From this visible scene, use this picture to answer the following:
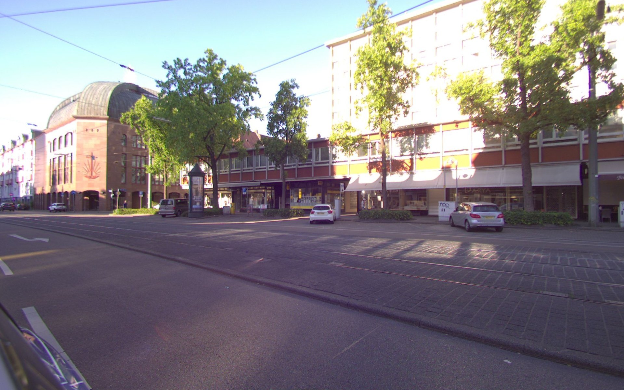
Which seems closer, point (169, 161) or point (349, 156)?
point (349, 156)

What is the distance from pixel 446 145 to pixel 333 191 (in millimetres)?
14682

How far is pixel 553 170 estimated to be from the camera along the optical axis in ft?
73.5

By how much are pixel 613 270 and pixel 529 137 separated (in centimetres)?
1644

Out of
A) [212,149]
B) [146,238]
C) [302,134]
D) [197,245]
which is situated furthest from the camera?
[212,149]

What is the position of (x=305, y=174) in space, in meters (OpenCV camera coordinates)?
(-0.19, -2.05, 35.84)

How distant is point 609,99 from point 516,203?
38.9 feet

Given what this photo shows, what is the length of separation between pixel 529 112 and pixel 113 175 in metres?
62.0

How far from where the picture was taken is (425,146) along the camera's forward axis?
2810 cm

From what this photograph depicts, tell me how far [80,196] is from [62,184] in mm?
8235

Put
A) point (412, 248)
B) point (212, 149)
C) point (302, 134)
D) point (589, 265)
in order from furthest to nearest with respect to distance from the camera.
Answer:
point (212, 149) > point (302, 134) > point (412, 248) > point (589, 265)

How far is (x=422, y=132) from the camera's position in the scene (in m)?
28.1

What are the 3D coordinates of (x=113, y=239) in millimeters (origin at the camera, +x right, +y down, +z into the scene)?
(-7122, 1637, 11905)

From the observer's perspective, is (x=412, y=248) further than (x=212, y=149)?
No

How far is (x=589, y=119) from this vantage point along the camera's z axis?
16264mm

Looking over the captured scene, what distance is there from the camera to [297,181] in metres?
36.6

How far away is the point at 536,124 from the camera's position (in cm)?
1721

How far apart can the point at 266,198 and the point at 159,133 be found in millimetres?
15673

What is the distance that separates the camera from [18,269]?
276 inches

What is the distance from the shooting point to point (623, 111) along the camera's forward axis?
20.5 metres

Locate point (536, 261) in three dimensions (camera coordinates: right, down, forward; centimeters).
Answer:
(518, 149, 733)

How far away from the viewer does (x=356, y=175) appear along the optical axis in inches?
1272

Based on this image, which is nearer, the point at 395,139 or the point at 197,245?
the point at 197,245
